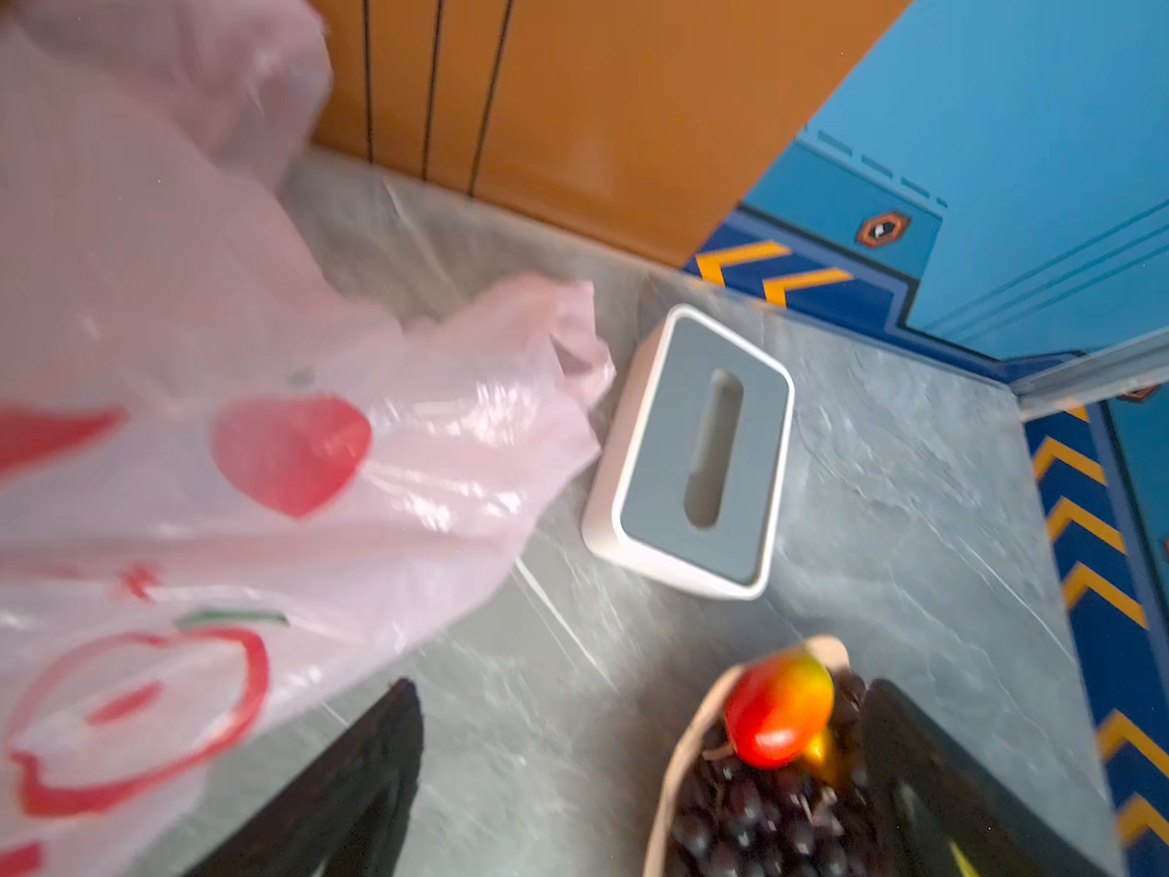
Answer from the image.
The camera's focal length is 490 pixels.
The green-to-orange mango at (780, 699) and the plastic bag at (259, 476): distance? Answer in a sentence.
It's about 0.286 m.
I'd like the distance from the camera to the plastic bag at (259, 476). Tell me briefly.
Looks like 0.185 m.
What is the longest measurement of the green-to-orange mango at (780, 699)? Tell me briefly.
Somewhere around 0.073 m.
